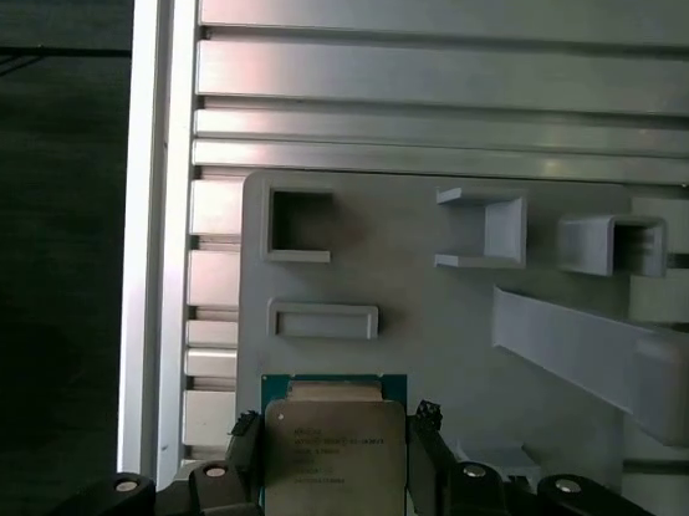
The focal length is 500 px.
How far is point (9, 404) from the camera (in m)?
1.116
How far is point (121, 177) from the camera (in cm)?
112.0
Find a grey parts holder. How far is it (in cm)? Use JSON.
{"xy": [491, 214], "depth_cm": 26.4}
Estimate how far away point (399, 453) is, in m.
0.149
